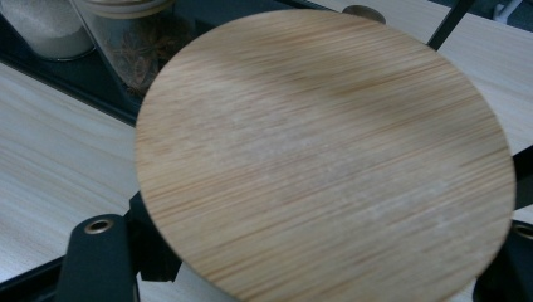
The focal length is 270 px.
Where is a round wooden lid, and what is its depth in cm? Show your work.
Position in the image: (327, 151)
Edge pixels: (137, 156), (511, 156)
Size in the image = 511 - 137 = 374 px
Physical size ≈ 8.6 cm
Distance from the camera = focal length · physical size / size in the image = 270 · 8.6 / 374 = 6.2 cm
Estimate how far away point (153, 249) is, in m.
0.080
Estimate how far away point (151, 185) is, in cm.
5.8
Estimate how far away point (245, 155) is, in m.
0.061
